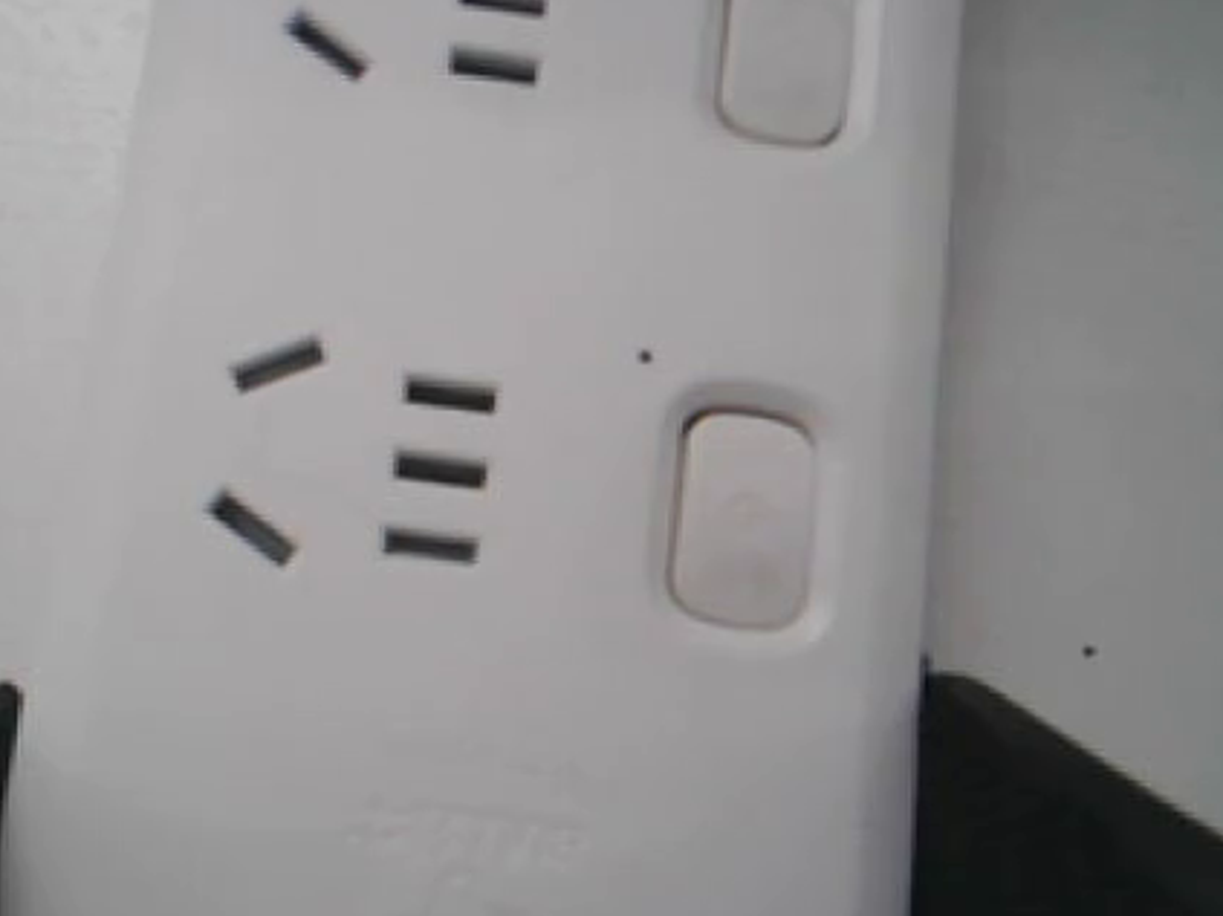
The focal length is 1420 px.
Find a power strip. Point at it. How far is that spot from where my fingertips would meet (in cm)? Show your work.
Where the fingertips would meet: pixel (471, 840), depth ~ 12.0 cm
Power strip: pixel (461, 801), depth ~ 10.4 cm
Forward = object depth - fingertip depth = 10.4 - 12.0 = -1.6 cm
Right of the fingertips ~ -0.1 cm
Down from the fingertips ~ -0.7 cm
Distance = sqrt(forward**2 + right**2 + down**2) = sqrt((-1.6)**2 + (-0.1)**2 + (-0.7)**2) = 1.7 cm
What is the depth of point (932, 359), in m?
0.118
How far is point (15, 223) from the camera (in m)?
0.144
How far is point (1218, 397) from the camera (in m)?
0.149
